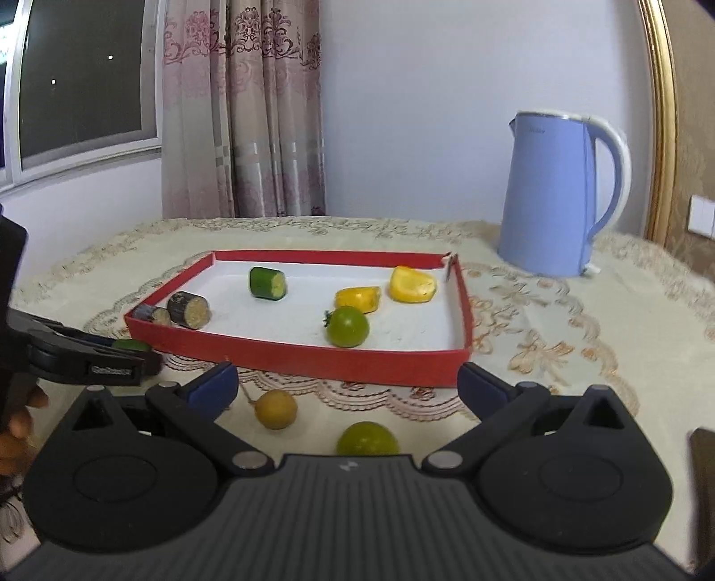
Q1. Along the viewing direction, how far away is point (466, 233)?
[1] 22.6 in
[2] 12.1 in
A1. 1

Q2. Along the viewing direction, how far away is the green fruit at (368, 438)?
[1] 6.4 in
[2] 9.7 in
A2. 1

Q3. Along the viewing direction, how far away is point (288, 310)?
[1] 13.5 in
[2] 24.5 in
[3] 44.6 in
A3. 1

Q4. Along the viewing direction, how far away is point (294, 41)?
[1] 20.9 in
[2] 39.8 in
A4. 2

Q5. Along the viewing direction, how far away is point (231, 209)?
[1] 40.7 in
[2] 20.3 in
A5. 1

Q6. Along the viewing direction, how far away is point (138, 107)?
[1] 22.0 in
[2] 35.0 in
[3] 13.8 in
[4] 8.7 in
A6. 2

